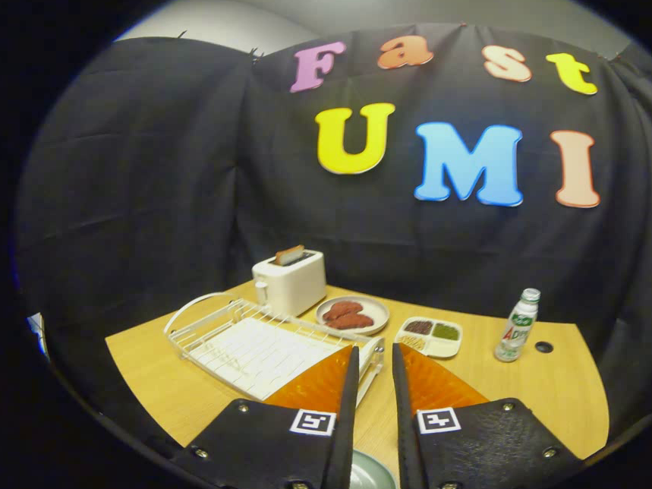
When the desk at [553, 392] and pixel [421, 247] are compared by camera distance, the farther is pixel [421, 247].
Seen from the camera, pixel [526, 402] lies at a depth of 238 millimeters.
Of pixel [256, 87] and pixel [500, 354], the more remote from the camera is pixel [256, 87].
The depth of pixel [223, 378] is 369 millimeters.
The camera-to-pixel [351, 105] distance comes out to 751 millimeters.
